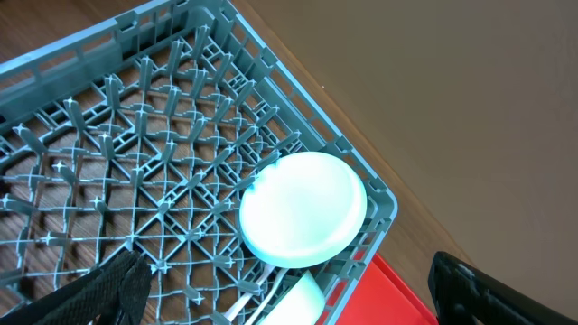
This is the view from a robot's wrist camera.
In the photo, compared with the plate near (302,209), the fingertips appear lower.
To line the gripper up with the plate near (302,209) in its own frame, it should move 2 centimetres to the right and 15 centimetres down.
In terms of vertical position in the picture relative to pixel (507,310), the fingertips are further up.
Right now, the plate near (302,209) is 29 centimetres from the gripper tips.
